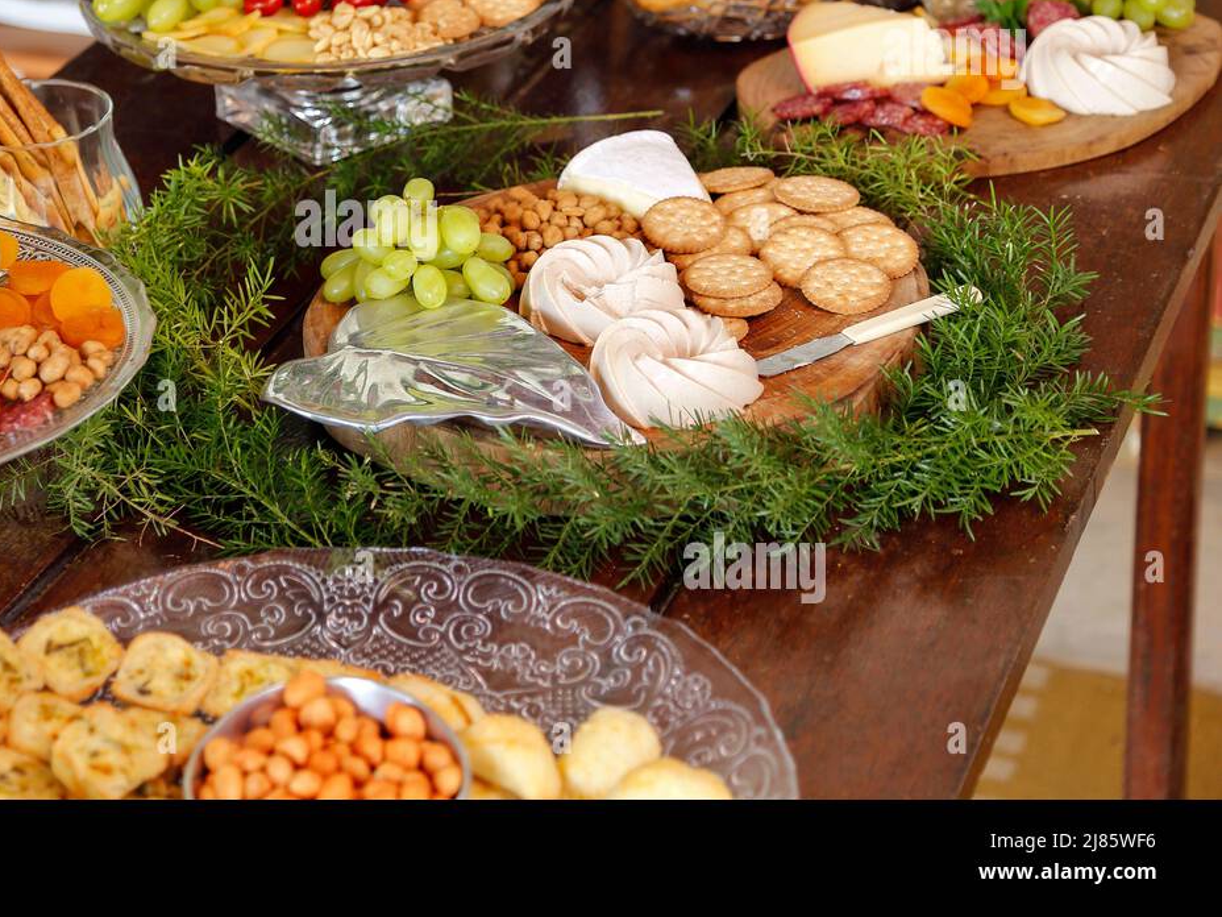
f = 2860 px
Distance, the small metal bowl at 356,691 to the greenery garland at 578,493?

approximately 0.23 metres

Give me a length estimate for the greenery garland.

approximately 0.62 metres

